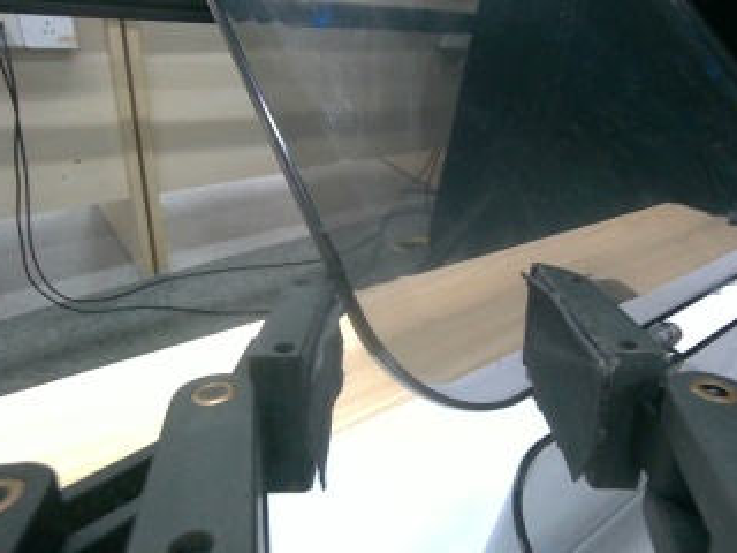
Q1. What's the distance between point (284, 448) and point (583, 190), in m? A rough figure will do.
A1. 0.14

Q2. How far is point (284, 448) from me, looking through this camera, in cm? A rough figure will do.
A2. 8

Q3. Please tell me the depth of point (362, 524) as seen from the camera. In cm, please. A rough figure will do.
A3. 17

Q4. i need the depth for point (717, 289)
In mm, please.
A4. 158

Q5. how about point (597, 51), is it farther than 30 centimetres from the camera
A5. No

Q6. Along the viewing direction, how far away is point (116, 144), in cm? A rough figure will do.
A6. 113

